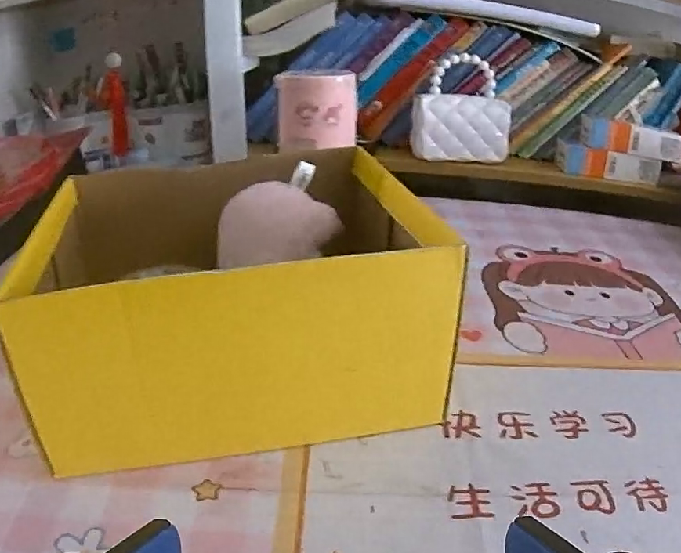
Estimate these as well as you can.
Query: Compute the norm of the vector from the point at [408, 323] to the point at [482, 390]. I need it in m.
Result: About 0.106 metres
Query: From the camera's viewpoint, is the point at [482, 390] closer in than the point at [559, 39]? Write 1 for yes and 0 for no.
Result: 1
Query: What's the depth to the point at [419, 446], in m?
Result: About 0.326 metres
Query: From this vantage point, how far off is the point at [189, 342], in m?
Result: About 0.276 metres
Query: Depth estimate for the point at [170, 407], please. I need it in m.
Result: About 0.290 metres
Query: How much distance separates the camera from the point at [602, 546], in m?
Result: About 0.256 metres
Query: How far from the camera would you say the point at [408, 323] is, in m?
Result: About 0.303 metres
Query: I need the actual distance from the point at [559, 39] to the point at [170, 407], not the on-screen one. I need it in m.
Result: About 0.694 metres
